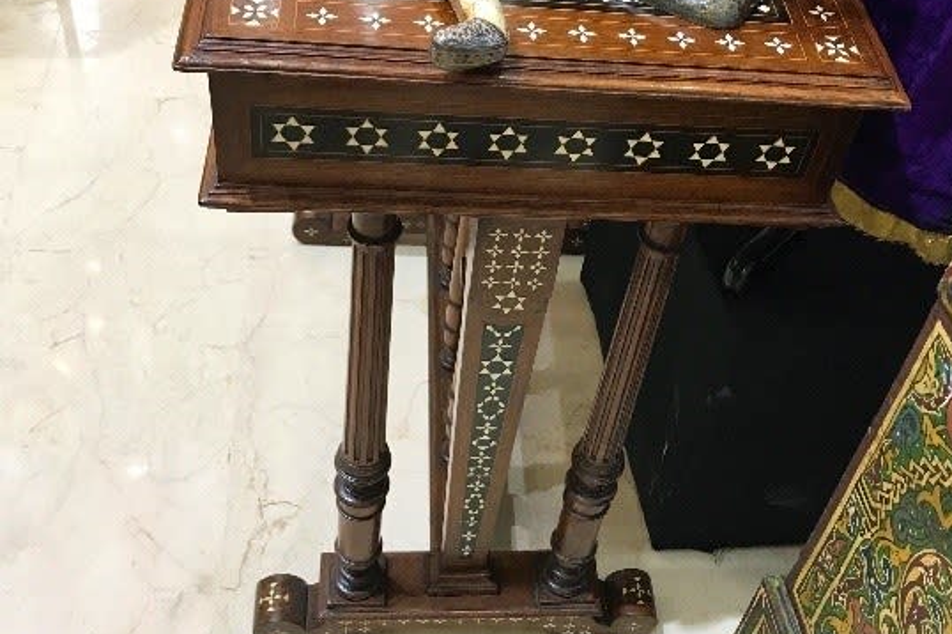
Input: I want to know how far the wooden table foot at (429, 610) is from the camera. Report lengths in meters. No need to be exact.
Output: 1.99
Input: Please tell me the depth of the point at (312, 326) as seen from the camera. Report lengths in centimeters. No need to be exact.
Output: 240
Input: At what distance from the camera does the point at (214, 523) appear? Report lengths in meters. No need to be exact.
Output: 2.12
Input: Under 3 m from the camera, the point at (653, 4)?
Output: yes
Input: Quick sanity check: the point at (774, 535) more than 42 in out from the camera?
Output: yes
